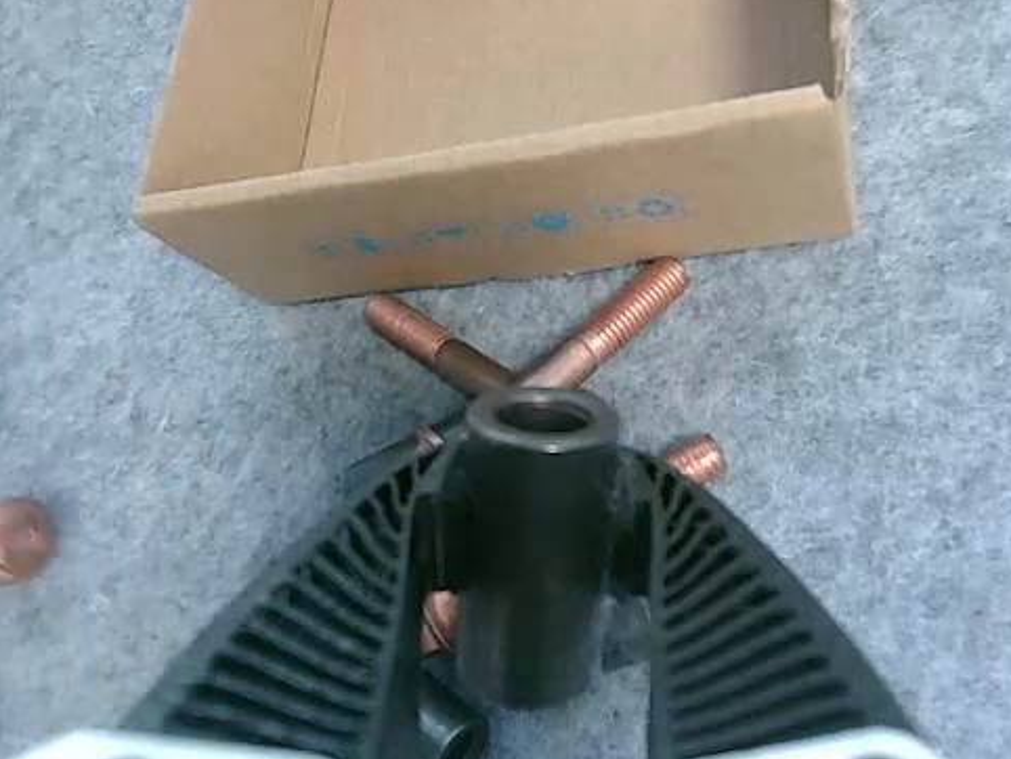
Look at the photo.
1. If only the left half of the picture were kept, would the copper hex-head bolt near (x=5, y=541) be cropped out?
No.
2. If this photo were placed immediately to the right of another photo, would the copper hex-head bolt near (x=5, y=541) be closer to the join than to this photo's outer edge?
Yes.
